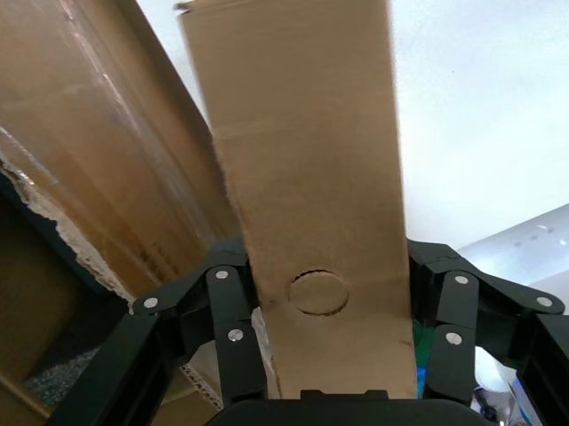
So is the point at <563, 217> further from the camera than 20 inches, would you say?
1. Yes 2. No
1
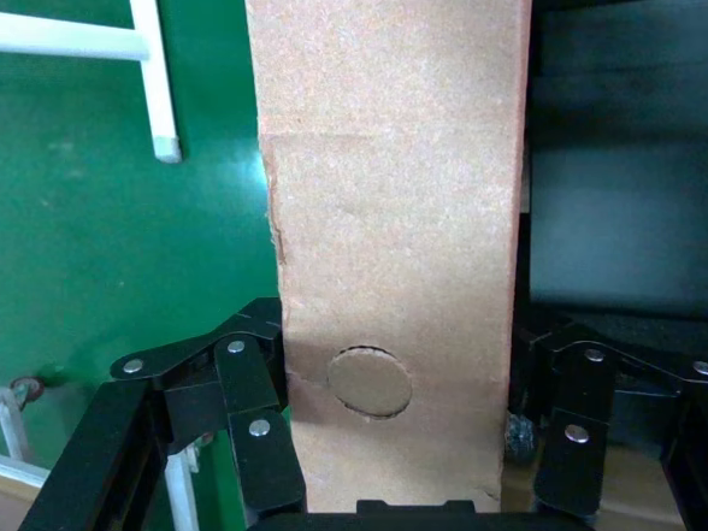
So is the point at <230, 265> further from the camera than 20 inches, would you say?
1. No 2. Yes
2
